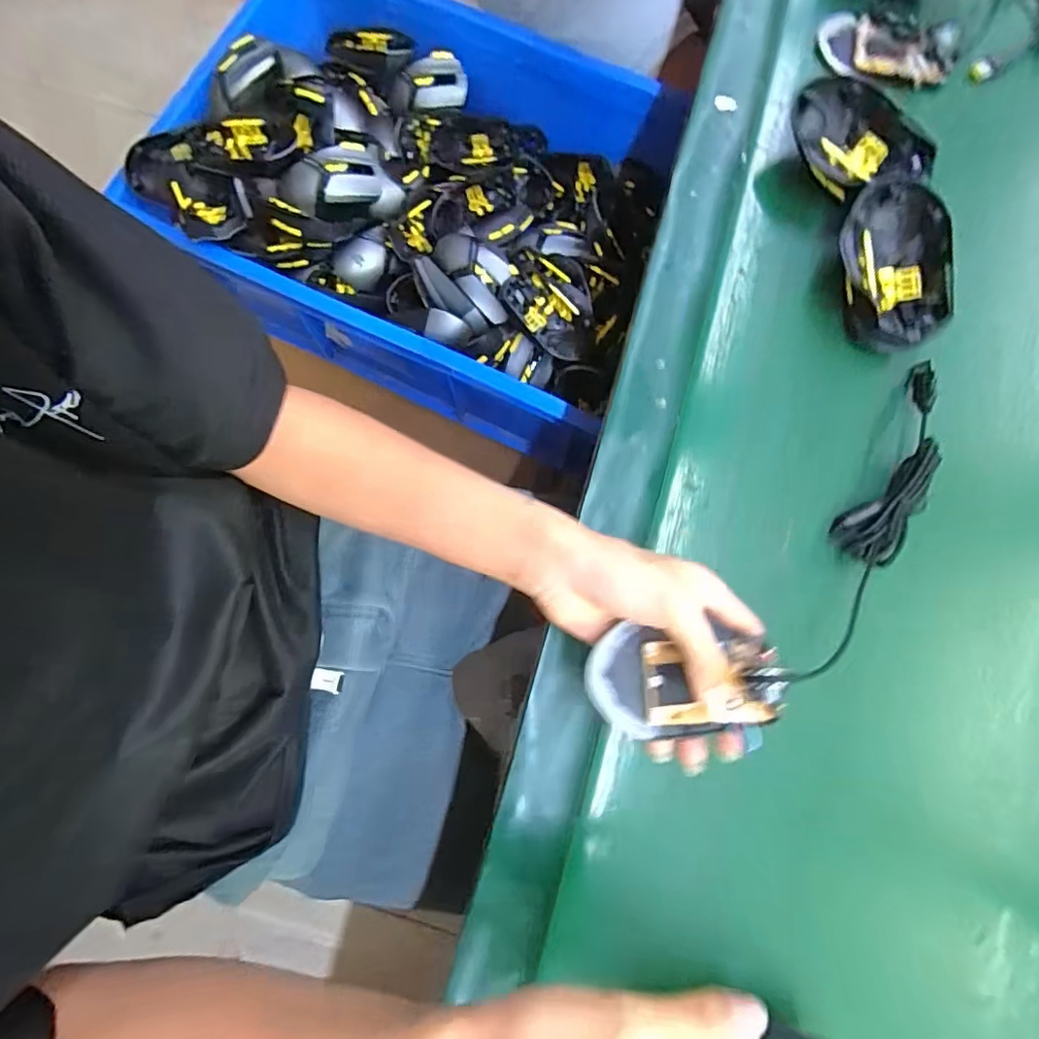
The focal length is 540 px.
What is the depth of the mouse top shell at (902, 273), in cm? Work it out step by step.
Edge pixels: (889, 177), (902, 351)
Physical size ≈ 13.1 cm
Size in the image = √((902 - 889)² + (351 - 177)²) = 174 px
Distance = focal length × physical size / size in the image = 540 × 13.1 / 174 = 40.7 cm
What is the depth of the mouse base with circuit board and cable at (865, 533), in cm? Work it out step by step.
Edge pixels: (587, 697), (935, 395)
Physical size ≈ 29.3 cm
Size in the image = √((935 - 587)² + (697 - 395)²) = 461 px
Distance = focal length × physical size / size in the image = 540 × 29.3 / 461 = 34.3 cm
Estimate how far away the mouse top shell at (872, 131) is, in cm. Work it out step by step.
Edge pixels: (794, 142), (934, 143)
Physical size ≈ 11.0 cm
Size in the image = √((934 - 794)² + (143 - 142)²) = 140 px
Distance = focal length × physical size / size in the image = 540 × 11.0 / 140 = 42.4 cm
